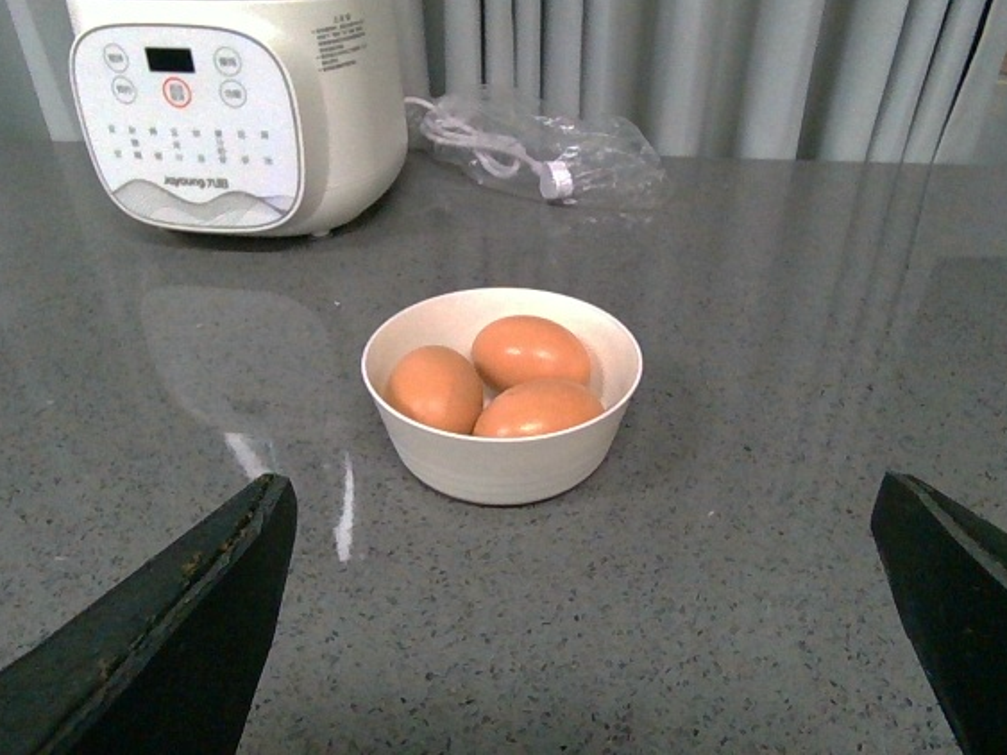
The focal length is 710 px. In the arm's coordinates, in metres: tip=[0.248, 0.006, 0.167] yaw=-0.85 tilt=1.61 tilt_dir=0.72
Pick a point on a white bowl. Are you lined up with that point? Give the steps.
White bowl: pixel (503, 460)
Spot straight below the gripper: below the picture
Offset right in the picture ≈ -0.013 m
Offset up in the picture ≈ 0.132 m
Picture right, in the arm's axes = (cos(yaw), sin(yaw)) = (cos(-0.85), sin(-0.85)) = (0.660, -0.751)
Picture up, in the arm's axes = (-sin(yaw), cos(yaw)) = (0.751, 0.660)
Move = offset right × picture right + offset up × picture up = -0.013 × (0.660, -0.751) + 0.132 × (0.751, 0.660) = (0.091, 0.097) m
Goal = tip + move = (0.248, 0.006) + (0.091, 0.097) = (0.339, 0.103) m
Length of the move = √(0.091² + 0.097²) = 0.133 m
Lined up (within 0.02 m)? 0.133 ≥ 0.02, so no
